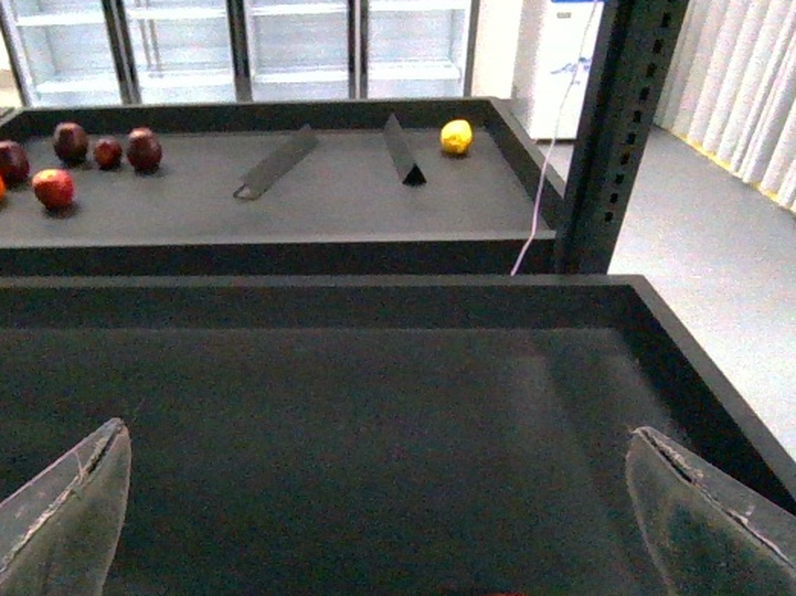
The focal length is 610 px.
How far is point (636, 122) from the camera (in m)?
0.661
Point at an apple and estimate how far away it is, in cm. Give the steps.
Position in the image: (55, 182)
Edge pixels: (53, 169), (53, 209)
Size in the image = 209 - 169 = 40 px
Real size ≈ 7.2 cm
Distance from the camera = focal length · real size / size in the image = 610 · 7.2 / 40 = 109.8 cm
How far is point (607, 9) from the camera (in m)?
0.640
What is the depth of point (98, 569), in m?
0.087
